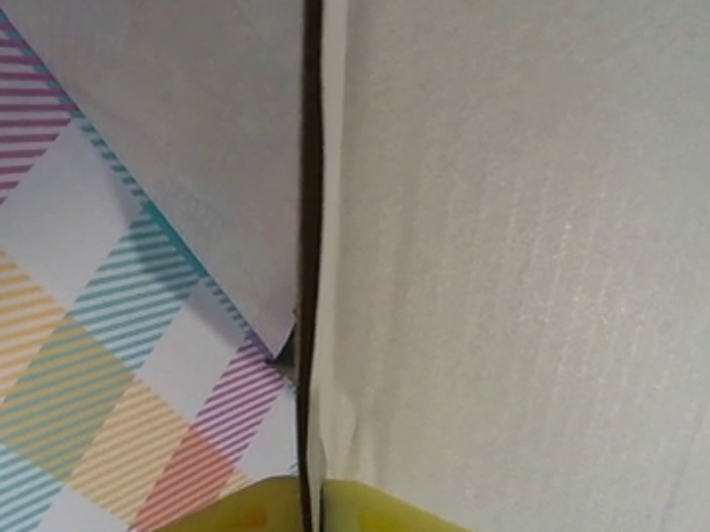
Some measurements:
- How far from the camera would you say the spot at [166, 324] is, in m?
- approximately 0.569 m
- distance camera the spot at [66, 89]
[m]
- approximately 0.405 m
- What depth does the camera see the spot at [113, 296] at, in m?
- approximately 0.517 m
- Tell me: the spot at [357, 515] or the spot at [22, 83], which is nearer the camera?
- the spot at [357, 515]
- What's the depth to the spot at [227, 462], in m?
- approximately 0.677 m
- I'd like the distance from the camera to the spot at [50, 448]. [m]
- approximately 0.499 m
